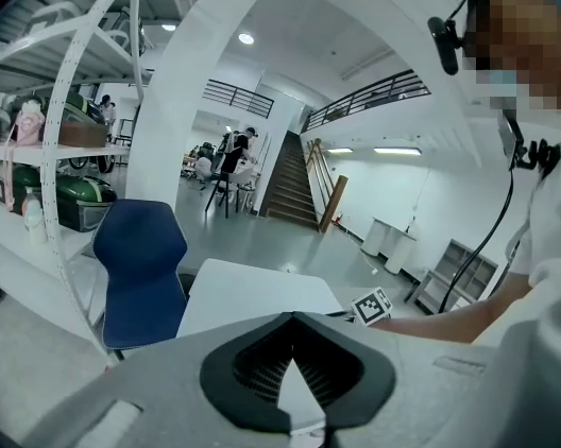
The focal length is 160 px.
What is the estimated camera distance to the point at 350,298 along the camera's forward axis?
5.327 feet

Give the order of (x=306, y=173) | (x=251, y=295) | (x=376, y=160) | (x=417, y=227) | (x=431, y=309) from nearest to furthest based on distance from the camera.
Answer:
(x=251, y=295) → (x=431, y=309) → (x=417, y=227) → (x=376, y=160) → (x=306, y=173)

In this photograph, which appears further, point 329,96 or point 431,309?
point 329,96

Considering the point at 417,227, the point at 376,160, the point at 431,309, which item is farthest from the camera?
the point at 376,160

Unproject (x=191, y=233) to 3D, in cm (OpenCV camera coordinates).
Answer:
(-99.9, 9.2, 170.6)

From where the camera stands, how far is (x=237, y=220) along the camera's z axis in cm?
246.2

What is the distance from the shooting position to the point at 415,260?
226.8cm

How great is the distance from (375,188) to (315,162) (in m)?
1.921

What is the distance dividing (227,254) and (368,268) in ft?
6.848

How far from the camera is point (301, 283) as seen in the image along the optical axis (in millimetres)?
760

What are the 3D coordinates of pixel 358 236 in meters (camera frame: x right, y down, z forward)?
(1.923, 0.289, 3.666)

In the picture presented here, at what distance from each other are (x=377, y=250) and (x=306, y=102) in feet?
20.494

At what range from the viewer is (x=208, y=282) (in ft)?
1.880

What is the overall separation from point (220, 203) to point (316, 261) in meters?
1.917

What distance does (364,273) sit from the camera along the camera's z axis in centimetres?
206.3

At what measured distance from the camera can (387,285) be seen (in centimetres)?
189.5

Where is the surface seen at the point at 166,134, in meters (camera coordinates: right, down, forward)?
(-0.605, -0.476, 0.705)

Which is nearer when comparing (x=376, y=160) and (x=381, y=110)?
(x=381, y=110)

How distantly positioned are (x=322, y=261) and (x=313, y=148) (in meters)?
3.857

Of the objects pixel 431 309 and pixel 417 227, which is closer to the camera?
pixel 431 309

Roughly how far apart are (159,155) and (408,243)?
331.0cm

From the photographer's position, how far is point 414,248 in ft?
7.709

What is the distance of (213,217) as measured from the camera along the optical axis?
229.2 centimetres
